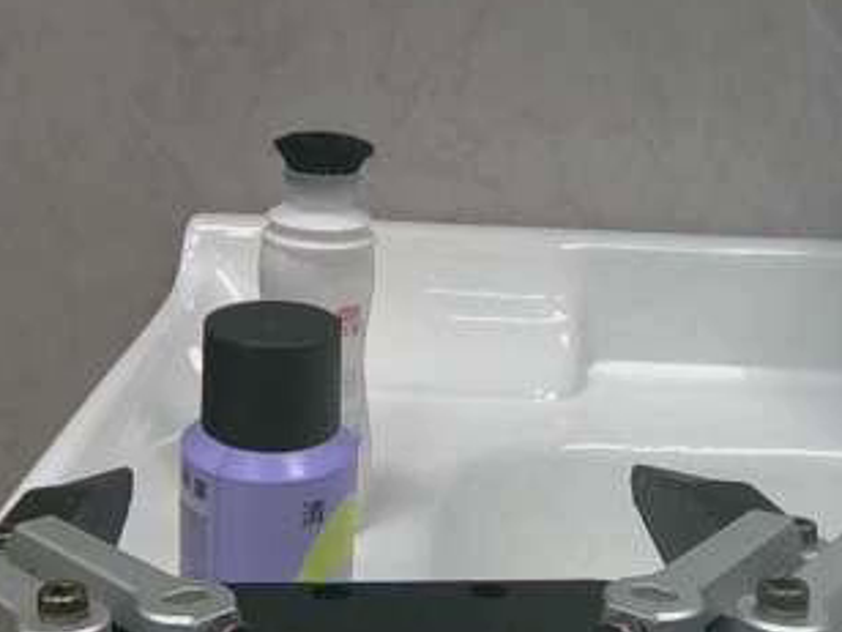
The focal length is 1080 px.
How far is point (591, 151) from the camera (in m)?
0.587
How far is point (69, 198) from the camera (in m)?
0.619
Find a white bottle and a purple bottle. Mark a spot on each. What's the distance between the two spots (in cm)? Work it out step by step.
White bottle: pixel (315, 247), depth ≈ 36.0 cm
Purple bottle: pixel (266, 458), depth ≈ 24.5 cm
Gap in the image plane ≈ 4.8 cm
Depth gap = 36.0 − 24.5 = 11.5 cm
Total distance = √(gap in the image plane² + depth gap²) = √(4.8² + 11.5²) = 12.5 cm
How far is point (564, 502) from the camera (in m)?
0.485
